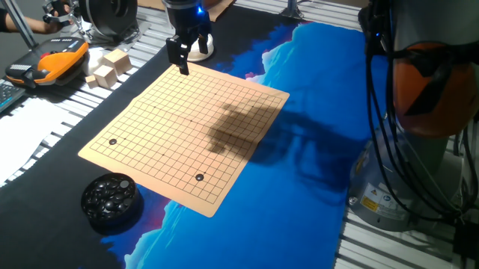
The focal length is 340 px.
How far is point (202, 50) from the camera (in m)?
0.856
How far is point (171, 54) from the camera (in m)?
0.752
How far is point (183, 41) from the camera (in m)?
0.749
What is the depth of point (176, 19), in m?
0.715
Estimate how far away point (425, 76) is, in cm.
47.8
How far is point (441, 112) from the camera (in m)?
0.483
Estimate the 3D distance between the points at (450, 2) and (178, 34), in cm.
50.4
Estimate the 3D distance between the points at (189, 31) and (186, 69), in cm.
8.4
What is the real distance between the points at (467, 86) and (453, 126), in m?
0.059
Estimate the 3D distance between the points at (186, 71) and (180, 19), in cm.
12.6
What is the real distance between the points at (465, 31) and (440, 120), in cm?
12.2
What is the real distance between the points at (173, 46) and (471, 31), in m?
0.525
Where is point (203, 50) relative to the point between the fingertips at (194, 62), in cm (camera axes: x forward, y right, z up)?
1.8, 2.0, 3.4
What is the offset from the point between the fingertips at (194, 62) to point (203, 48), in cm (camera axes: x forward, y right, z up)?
1.3, 2.0, 3.8
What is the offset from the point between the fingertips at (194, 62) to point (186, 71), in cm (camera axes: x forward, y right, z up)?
-4.0, -1.4, -2.9
